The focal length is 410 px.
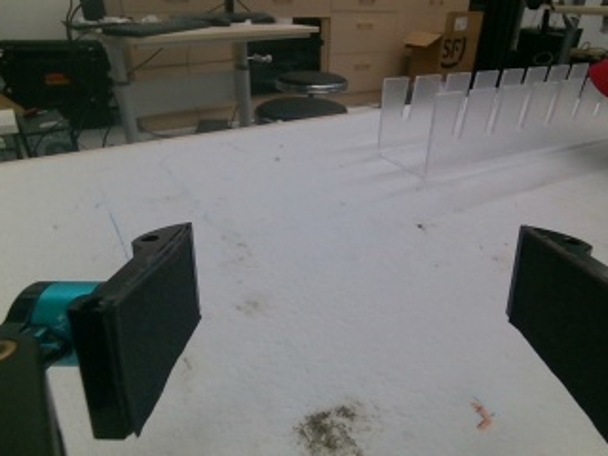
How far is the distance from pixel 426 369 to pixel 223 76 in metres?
2.055

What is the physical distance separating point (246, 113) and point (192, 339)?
197.2 cm

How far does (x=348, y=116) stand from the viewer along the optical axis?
49.0cm

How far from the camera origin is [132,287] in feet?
0.234

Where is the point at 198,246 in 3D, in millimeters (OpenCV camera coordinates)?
(-63, 11, 248)

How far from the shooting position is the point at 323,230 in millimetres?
265

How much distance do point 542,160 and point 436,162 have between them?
4.68 inches

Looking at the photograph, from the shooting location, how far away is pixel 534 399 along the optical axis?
0.509 feet

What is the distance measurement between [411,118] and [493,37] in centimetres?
150.6

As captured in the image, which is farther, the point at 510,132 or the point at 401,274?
the point at 510,132

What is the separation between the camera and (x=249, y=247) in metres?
0.246

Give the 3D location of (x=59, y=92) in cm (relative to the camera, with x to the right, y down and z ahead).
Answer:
(-140.9, -78.5, 239.9)

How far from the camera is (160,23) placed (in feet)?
4.794

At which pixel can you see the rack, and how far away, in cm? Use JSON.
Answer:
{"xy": [502, 118], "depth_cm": 34.9}

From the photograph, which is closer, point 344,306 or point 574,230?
point 344,306

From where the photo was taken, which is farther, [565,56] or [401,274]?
[565,56]

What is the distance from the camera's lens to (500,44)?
1.572 metres

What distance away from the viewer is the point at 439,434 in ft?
0.470
